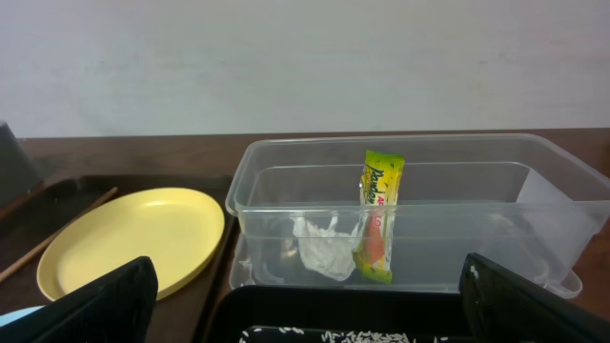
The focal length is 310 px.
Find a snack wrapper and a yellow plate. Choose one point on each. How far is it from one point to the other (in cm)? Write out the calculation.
Snack wrapper: at (384, 166), depth ≈ 32.7 cm
Yellow plate: at (162, 224), depth ≈ 38.0 cm
Difference across the image ≈ 26.9 cm
Depth difference = 38.0 - 32.7 = 5.3 cm
Total distance = sqrt(difference across the image^2 + depth difference^2) = sqrt(26.9^2 + 5.3^2) = 27.4 cm
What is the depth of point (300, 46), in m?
0.54
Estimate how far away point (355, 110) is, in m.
0.59
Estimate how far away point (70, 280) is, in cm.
30.9
